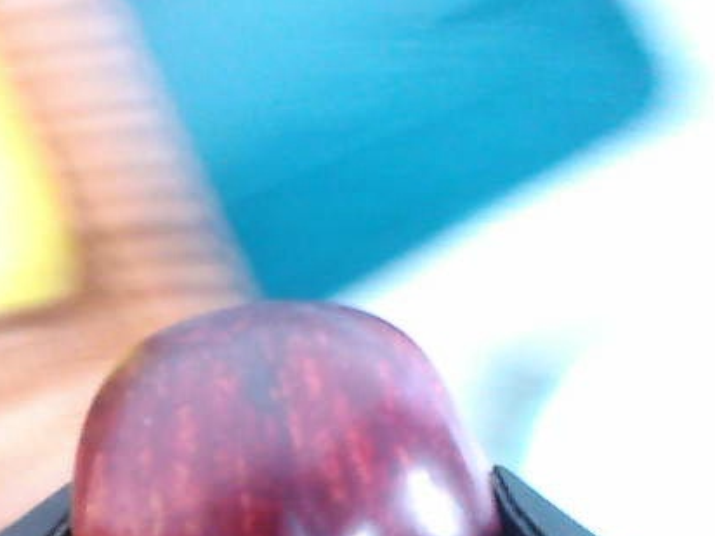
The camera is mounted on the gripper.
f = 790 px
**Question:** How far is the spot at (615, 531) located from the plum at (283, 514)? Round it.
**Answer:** About 29 centimeters.

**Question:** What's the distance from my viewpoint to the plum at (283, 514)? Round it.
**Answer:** 9 centimeters or so.

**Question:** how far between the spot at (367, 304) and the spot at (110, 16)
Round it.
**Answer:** 16 centimeters or so.

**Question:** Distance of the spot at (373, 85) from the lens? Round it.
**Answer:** Looks like 35 centimeters.

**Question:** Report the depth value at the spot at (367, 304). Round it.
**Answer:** Its depth is about 33 centimeters.

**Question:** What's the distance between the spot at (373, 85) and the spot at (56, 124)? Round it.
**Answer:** The distance is about 15 centimeters.

